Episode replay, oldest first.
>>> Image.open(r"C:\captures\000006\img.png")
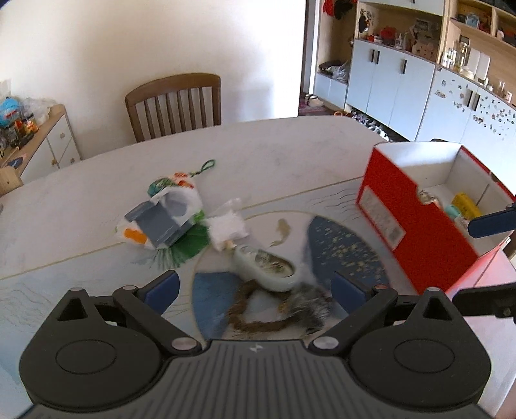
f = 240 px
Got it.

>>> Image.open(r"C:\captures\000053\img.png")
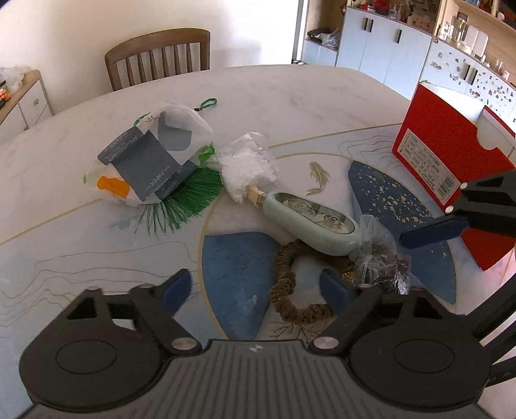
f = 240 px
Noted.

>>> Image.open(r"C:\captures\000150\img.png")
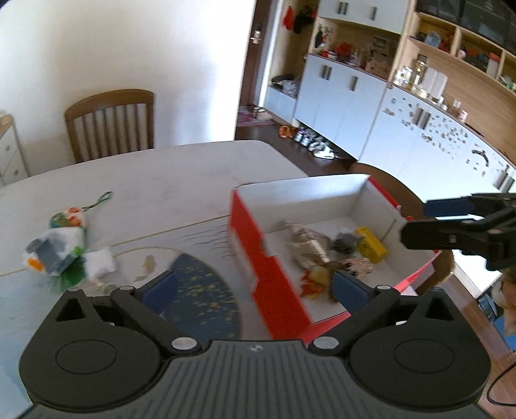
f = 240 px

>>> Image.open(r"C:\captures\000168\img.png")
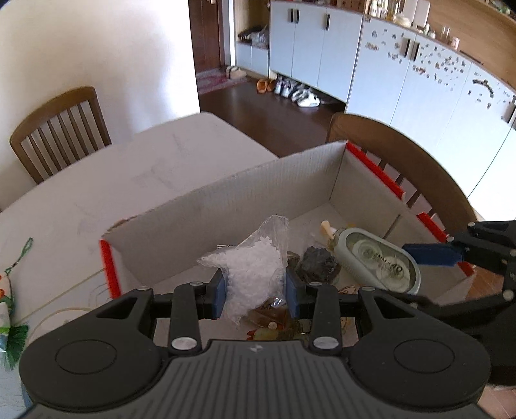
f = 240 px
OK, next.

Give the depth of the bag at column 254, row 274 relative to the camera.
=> 5.7 in from the camera.
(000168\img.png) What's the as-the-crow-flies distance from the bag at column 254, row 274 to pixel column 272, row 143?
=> 65.0 in or so.
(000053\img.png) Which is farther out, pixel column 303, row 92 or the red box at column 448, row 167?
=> The farther one is pixel column 303, row 92.
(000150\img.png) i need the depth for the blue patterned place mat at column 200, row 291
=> Close to 12.8 in.
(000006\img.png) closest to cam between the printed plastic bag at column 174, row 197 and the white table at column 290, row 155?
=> Pretty sure it's the printed plastic bag.
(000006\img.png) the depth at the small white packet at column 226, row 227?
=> Looks like 12.1 in.
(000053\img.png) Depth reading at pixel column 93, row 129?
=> Its depth is about 11.4 in.
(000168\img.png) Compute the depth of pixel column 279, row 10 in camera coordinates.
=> Its depth is about 64.5 in.
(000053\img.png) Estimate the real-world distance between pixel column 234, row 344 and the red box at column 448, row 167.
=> I get 11.1 in.
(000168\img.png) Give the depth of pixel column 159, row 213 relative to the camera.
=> Roughly 7.8 in from the viewpoint.
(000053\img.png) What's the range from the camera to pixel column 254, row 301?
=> Approximately 6.3 in.
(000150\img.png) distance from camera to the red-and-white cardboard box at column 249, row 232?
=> I'd say 12.0 in.
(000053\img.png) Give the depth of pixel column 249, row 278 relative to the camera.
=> Roughly 6.7 in.
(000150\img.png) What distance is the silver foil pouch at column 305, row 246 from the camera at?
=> That's 14.4 in.
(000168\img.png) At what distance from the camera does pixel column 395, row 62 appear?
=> Depth: 47.4 in.
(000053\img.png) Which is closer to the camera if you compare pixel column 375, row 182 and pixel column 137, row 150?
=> Pretty sure it's pixel column 137, row 150.
